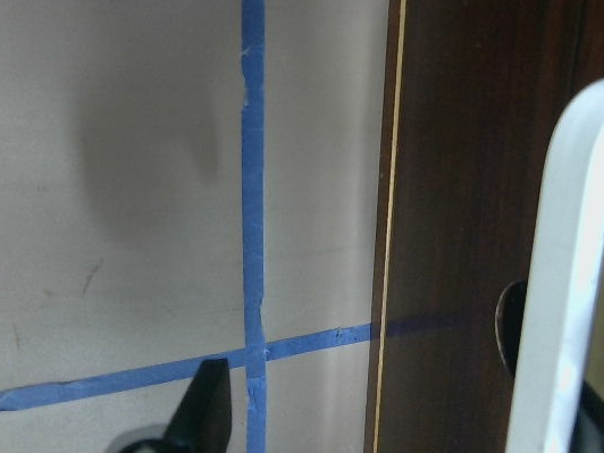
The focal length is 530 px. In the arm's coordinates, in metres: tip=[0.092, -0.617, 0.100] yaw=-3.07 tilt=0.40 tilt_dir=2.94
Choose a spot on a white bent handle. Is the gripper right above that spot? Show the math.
White bent handle: pixel (597, 128)
Going straight down, the gripper lands at: (280, 257)
Gap right in the image ≈ 0.021 m
Gap up in the image ≈ 0.079 m
Image right, in the arm's axes = (cos(yaw), sin(yaw)) = (cos(-3.07), sin(-3.07)) = (-0.997, -0.072)
Image up, in the arm's axes = (-sin(yaw), cos(yaw)) = (0.072, -0.997)
Move = gap right × image right + gap up × image up = 0.021 × (-0.997, -0.072) + 0.079 × (0.072, -0.997) = (-0.015, -0.080) m
New position = tip + move = (0.092, -0.617) + (-0.015, -0.080) = (0.077, -0.697) m
Distance to move = √((-0.015)² + (-0.080)²) = 0.081 m
Lined up (within 0.02 m)? 0.081 ≥ 0.02, so no
